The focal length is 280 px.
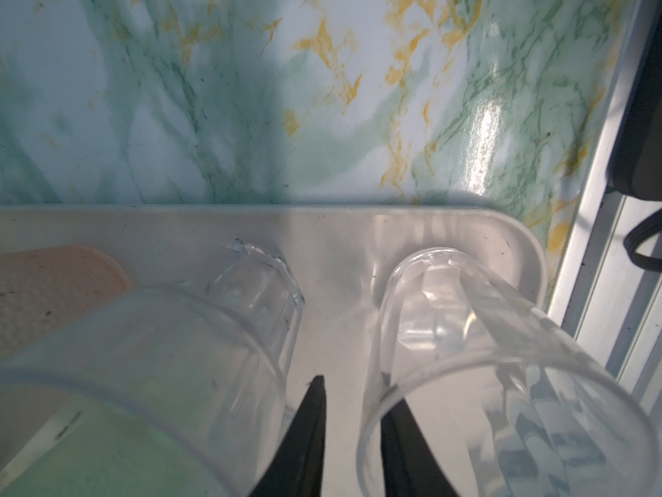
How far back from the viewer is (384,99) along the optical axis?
4.48 inches

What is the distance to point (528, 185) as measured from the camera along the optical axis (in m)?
0.117

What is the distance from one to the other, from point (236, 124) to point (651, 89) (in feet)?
0.551

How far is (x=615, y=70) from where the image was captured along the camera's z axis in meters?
0.096

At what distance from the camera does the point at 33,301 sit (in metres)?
0.125

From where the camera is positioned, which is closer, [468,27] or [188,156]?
[468,27]

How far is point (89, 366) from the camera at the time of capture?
0.067m

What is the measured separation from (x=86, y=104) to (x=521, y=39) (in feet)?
0.631

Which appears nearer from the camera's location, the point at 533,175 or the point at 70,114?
the point at 533,175

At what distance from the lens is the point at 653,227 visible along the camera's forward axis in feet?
0.349

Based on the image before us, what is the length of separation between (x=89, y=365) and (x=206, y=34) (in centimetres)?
11.9

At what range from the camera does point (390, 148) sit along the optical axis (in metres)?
0.121

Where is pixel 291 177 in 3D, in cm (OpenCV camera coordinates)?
(-1.8, -3.2, 13.3)

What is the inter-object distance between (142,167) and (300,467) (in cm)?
14.3

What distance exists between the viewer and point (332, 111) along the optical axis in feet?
0.391

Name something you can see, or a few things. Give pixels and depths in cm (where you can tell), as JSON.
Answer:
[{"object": "faceted clear glass", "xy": [254, 276]}, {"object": "tray", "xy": [324, 228], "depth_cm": 13.7}]

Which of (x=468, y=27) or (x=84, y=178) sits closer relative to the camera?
(x=468, y=27)

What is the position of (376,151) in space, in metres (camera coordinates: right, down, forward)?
(0.021, -0.041, 0.122)
